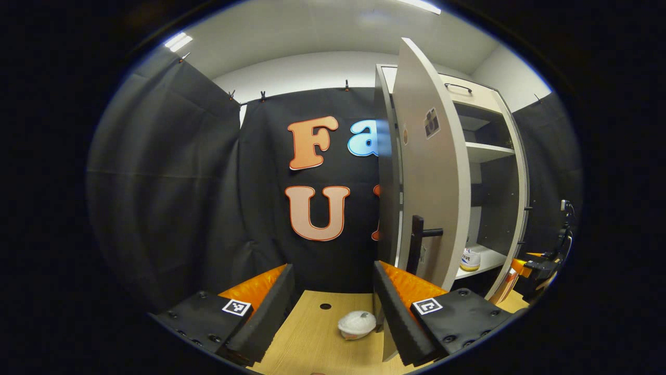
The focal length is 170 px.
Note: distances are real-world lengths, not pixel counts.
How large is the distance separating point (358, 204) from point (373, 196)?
0.273ft

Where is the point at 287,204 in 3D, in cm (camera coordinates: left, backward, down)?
(23.3, -83.1, 8.8)

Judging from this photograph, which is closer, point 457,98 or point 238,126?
point 457,98

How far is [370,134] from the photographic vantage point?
794 millimetres

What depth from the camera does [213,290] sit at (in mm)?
497

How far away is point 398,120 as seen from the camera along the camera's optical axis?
37.1cm

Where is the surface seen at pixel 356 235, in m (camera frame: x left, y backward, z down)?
(-0.116, -0.787, 0.256)

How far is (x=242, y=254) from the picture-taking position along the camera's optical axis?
72.3 cm

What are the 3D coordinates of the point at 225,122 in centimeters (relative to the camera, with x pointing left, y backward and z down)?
(62.3, -74.2, -44.6)

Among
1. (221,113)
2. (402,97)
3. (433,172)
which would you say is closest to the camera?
(433,172)

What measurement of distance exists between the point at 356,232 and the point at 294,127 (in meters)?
0.707

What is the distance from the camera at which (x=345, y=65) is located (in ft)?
3.016

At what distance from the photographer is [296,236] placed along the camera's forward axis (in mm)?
822

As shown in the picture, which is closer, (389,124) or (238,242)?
(389,124)

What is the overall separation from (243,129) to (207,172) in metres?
0.423

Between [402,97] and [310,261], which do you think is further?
[310,261]

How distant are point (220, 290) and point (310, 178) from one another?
81.1cm

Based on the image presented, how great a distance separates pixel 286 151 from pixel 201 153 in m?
0.456

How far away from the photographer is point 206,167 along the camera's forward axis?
62.3cm

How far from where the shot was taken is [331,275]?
801 mm

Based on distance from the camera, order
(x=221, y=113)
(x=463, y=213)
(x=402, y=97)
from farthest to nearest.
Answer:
(x=221, y=113) → (x=402, y=97) → (x=463, y=213)

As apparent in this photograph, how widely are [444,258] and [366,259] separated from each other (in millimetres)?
721

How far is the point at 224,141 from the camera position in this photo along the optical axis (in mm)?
745
